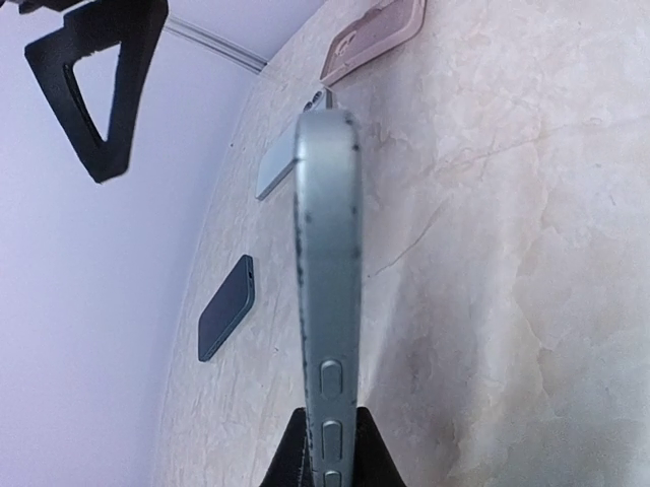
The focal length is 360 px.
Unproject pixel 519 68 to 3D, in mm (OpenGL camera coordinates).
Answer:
(106, 96, -161)

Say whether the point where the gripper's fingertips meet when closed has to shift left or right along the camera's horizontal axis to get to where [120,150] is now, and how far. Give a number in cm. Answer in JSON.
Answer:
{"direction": "left", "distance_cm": 7.7}

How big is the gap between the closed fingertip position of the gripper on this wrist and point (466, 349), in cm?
8.0

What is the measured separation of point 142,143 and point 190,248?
0.237 meters

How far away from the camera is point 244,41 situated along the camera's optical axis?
2.435 feet

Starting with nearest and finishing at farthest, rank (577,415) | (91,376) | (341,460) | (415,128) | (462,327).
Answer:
(341,460) → (577,415) → (462,327) → (415,128) → (91,376)

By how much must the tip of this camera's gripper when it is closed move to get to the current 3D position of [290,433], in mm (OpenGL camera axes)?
(-10, 6, 17)

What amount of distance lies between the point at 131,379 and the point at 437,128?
65.9 cm

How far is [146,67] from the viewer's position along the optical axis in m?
0.111

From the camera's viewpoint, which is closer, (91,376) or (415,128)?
(415,128)

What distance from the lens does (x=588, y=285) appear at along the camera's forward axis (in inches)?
4.25

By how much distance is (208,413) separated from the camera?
1.219ft

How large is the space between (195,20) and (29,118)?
0.427 meters

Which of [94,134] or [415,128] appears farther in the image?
[415,128]

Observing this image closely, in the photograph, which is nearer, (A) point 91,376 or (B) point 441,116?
(B) point 441,116

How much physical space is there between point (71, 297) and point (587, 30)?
2.470 ft

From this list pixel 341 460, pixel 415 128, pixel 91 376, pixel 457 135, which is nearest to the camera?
pixel 341 460

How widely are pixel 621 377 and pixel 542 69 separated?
5.87 inches

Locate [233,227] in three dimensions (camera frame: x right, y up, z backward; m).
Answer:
(-0.130, 0.023, -0.493)

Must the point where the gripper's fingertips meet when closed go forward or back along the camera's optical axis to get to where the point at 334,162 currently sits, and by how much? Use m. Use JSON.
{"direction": "back", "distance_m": 0.052}

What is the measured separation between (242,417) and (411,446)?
201 millimetres

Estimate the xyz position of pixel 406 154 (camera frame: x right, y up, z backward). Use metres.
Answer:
(0.052, 0.058, -0.224)

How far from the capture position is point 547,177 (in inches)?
5.31

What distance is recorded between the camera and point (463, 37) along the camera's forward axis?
20.7 centimetres

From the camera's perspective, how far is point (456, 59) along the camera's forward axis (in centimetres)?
20.7

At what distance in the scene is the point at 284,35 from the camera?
2.329 ft

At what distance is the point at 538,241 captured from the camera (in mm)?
132
